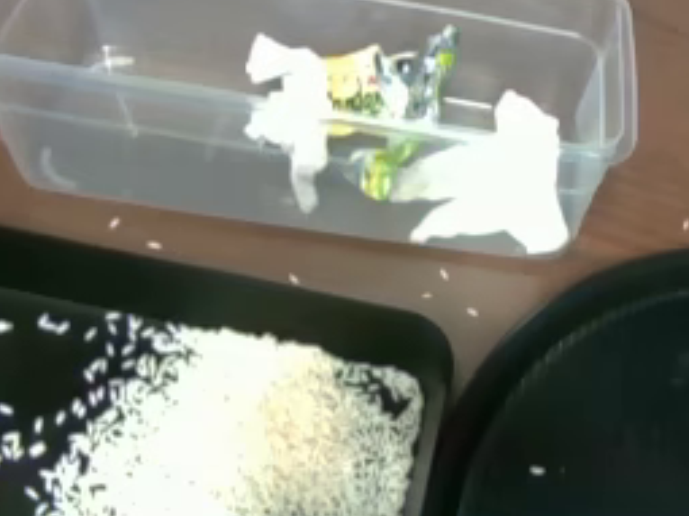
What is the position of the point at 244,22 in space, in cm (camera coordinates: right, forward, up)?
(-5.5, 52.0, 13.4)

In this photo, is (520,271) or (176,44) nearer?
(520,271)

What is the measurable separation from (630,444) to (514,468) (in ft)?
0.196

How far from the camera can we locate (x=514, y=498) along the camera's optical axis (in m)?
0.390

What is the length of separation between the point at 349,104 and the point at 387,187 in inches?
3.34

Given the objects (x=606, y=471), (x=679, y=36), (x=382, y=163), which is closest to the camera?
(x=606, y=471)

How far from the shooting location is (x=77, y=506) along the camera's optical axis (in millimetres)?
391

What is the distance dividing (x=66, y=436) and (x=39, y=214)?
0.130 meters

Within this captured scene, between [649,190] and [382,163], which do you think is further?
[649,190]

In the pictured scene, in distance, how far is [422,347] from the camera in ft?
1.382

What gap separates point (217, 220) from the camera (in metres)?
0.484

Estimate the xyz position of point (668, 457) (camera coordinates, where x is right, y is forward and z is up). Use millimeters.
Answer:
(155, 400, -96)

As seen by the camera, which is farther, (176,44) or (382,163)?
(176,44)

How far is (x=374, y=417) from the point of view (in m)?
0.414

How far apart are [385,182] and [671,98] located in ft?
0.768

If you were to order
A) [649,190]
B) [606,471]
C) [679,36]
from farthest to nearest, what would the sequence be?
[679,36] > [649,190] > [606,471]

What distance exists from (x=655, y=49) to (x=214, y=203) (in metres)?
0.320

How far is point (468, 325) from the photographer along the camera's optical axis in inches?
17.65

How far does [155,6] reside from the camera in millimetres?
521

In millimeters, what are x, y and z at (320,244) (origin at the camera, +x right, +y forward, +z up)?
(-11, 477, 7)

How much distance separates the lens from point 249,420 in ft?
1.349

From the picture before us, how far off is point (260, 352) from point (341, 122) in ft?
0.379

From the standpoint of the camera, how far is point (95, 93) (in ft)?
1.382
